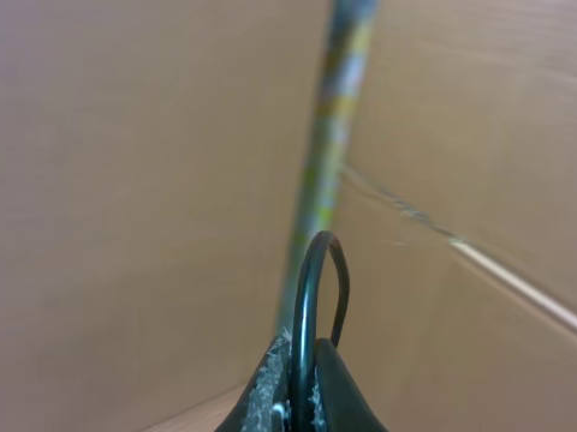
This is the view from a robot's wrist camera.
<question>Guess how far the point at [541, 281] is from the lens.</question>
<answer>36.1 centimeters.</answer>
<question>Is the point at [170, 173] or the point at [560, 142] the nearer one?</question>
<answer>The point at [560, 142].</answer>
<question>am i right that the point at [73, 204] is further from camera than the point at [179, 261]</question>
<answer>Nope.</answer>
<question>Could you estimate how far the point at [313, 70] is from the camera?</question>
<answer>49.2 centimeters.</answer>
